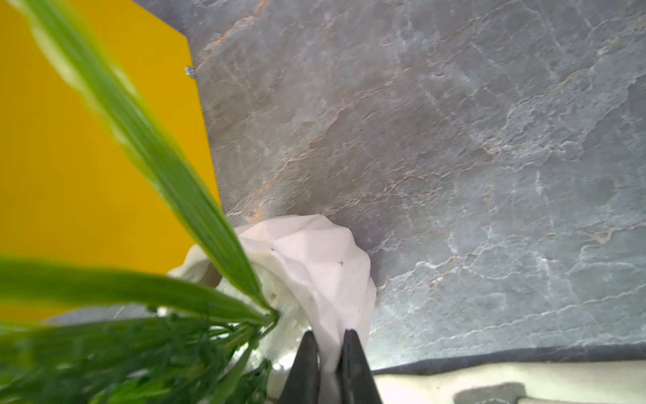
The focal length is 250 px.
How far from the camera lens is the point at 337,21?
0.596ft

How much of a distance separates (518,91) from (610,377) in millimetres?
143

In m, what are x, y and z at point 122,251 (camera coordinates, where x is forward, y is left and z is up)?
(0.146, 0.115, -0.026)

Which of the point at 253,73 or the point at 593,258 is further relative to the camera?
the point at 253,73

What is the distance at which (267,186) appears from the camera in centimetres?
20.5

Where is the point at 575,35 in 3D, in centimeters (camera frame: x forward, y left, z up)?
(13.2, -13.3, 8.1)

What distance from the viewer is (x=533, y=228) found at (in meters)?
0.14

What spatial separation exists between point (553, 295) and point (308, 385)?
0.14m

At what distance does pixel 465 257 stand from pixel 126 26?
276 millimetres

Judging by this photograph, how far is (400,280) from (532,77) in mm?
132

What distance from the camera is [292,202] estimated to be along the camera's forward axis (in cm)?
19.5

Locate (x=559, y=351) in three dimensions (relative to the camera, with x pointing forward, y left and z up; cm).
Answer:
(13.4, -12.7, -7.5)

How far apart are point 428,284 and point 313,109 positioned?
0.14 meters

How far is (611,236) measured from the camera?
4.95 inches

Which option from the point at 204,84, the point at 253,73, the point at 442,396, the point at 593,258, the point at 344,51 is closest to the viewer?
the point at 593,258

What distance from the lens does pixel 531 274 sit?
0.14 m

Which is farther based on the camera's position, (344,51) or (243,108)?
(243,108)

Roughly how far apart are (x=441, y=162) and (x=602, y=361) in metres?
0.12

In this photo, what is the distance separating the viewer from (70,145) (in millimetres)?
137

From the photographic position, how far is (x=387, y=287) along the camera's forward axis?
16.8 centimetres

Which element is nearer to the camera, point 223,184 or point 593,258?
point 593,258

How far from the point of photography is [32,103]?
128 millimetres

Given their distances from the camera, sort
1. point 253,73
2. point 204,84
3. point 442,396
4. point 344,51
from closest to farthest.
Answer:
point 442,396
point 344,51
point 253,73
point 204,84
